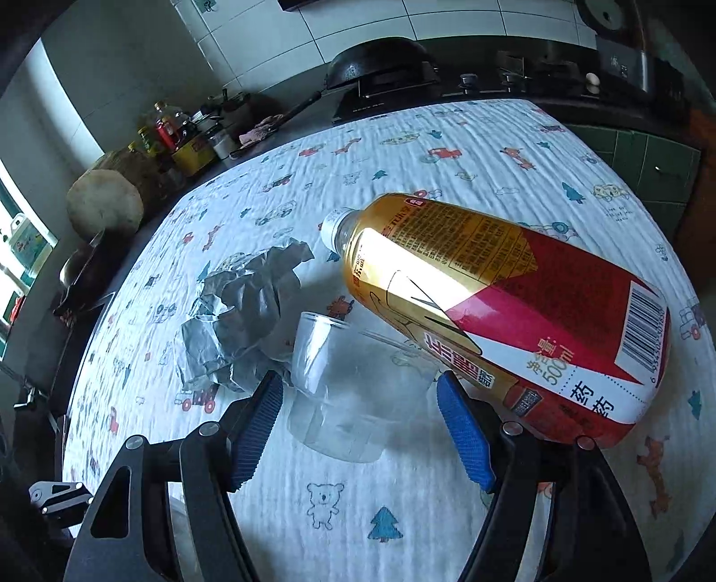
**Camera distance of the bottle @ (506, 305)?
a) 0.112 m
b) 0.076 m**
b)

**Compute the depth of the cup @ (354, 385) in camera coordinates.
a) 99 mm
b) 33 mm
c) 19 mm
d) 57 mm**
a)

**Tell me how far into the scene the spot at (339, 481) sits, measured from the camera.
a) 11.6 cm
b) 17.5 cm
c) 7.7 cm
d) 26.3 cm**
a)

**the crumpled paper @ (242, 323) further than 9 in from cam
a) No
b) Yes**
a)

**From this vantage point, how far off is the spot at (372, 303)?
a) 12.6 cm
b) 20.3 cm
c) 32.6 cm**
a)

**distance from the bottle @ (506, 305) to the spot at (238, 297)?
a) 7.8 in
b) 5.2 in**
b)

